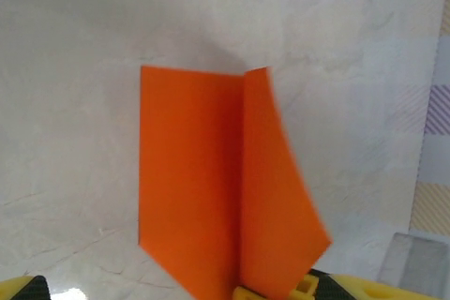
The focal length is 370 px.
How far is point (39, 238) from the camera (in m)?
0.153
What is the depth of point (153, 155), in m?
0.191
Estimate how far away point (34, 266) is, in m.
0.153
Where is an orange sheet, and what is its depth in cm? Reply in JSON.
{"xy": [228, 217], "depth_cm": 23.9}
